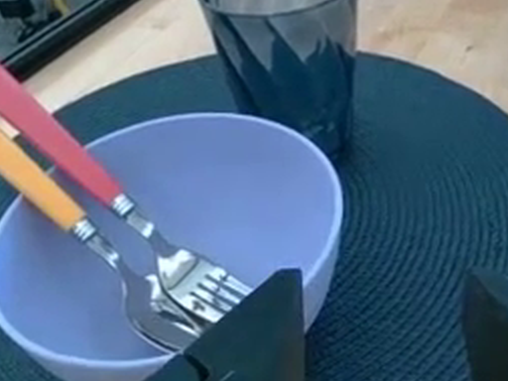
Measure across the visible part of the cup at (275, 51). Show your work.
Physical size ≈ 7.4 cm
Opposite edges: (217, 48), (354, 55)
Size in pixels = √((354 − 217)² + (55 − 48)²) = 137 px
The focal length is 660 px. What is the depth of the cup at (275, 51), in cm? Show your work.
Depth = focal length × physical size / size in pixels = 660 × 7.4 / 137 = 35.6 cm
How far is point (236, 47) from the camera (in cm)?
34.0
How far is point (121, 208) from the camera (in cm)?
29.4
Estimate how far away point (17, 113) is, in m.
0.30
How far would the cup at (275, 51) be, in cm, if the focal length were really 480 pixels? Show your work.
Depth = focal length × physical size / size in pixels = 480 × 7.4 / 137 = 25.9 cm
